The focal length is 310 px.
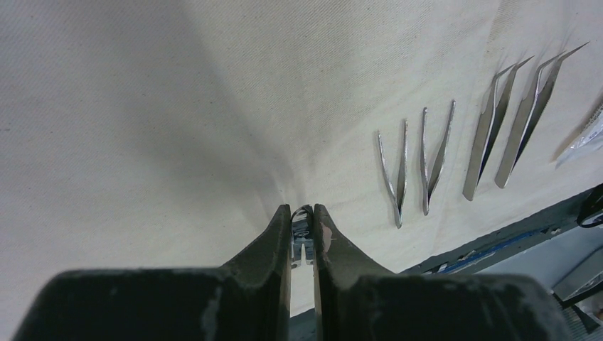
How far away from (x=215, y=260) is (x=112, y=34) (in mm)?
136

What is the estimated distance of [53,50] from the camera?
8.8 centimetres

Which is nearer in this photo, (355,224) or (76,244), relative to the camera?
(76,244)

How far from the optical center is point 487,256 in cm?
36.5

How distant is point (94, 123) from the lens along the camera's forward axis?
0.11m

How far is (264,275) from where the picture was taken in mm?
68

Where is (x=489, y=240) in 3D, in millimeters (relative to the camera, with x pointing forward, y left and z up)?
(331, -199, -75)

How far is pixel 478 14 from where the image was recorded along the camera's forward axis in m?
0.13

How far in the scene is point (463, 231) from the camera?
0.28 m

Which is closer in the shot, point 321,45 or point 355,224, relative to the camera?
point 321,45

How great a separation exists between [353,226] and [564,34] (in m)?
0.16

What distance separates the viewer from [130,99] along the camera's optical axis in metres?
0.10

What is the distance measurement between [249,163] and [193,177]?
0.085ft

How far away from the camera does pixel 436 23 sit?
0.406 feet

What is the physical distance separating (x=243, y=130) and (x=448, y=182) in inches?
6.08

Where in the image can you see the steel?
(303, 234)

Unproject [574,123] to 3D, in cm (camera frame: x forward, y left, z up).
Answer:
(22.0, -19.4, 3.4)

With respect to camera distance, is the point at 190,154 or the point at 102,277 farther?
the point at 190,154
